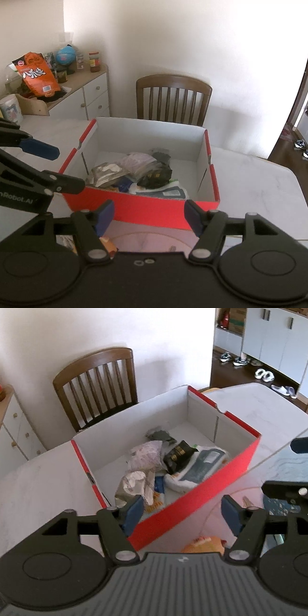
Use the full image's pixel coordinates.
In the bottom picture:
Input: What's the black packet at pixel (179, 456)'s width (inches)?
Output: That'd be about 1.8 in.
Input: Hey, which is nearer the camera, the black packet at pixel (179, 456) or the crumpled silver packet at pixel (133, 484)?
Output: That's the crumpled silver packet.
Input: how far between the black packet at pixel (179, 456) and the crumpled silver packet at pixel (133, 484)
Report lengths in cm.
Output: ~10.7 cm
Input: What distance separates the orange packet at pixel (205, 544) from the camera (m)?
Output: It's roughly 0.263 m from the lens.
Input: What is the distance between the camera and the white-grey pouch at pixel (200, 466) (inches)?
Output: It's roughly 13.9 in from the lens.
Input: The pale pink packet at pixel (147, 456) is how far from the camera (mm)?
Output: The depth is 370 mm.
